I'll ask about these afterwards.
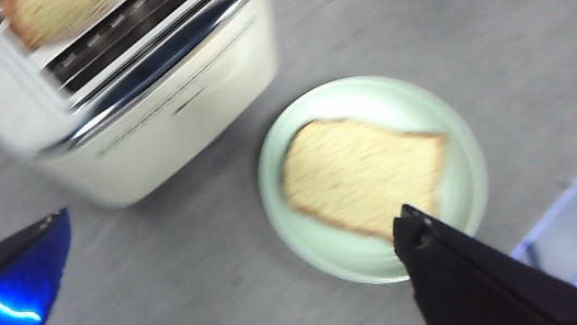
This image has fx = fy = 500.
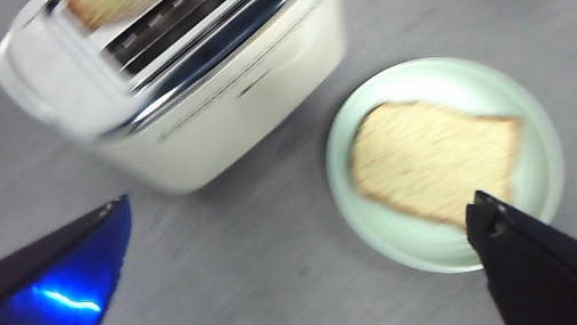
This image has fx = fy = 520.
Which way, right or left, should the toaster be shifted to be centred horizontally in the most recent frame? Right
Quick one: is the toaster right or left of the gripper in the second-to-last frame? Left
